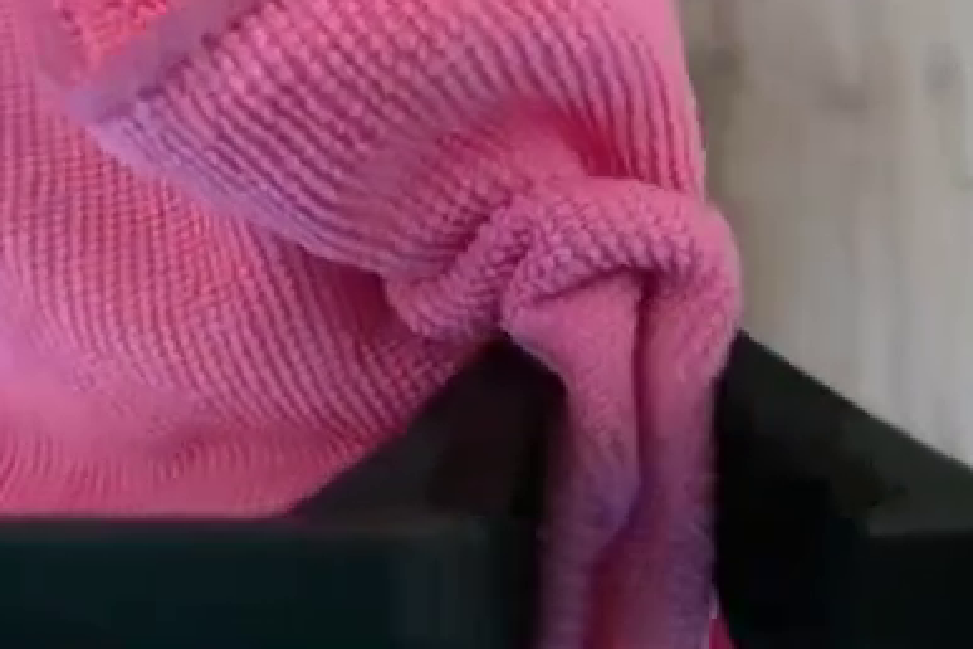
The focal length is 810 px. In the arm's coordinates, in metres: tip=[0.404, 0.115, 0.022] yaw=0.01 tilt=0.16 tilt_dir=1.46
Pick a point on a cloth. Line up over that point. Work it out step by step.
Cloth: at (222, 129)
Spot straight below the gripper: (627, 346)
Offset right in the picture ~ -0.049 m
Offset up in the picture ~ 0.029 m
Picture right, in the arm's axes = (cos(yaw), sin(yaw)) = (cos(0.01), sin(0.01)) = (1.000, 0.010)
Picture up, in the arm's axes = (-sin(yaw), cos(yaw)) = (-0.010, 1.000)
Move = offset right * picture right + offset up * picture up = -0.049 * (1.000, 0.010) + 0.029 * (-0.010, 1.000) = (-0.049, 0.029) m
New position = tip + move = (0.404, 0.115) + (-0.049, 0.029) = (0.355, 0.144) m
Length of the move = sqrt((-0.049)**2 + 0.029**2) = 0.057 m
Lined up to begin with (within 0.02 m)? 0.057 >= 0.02, so no
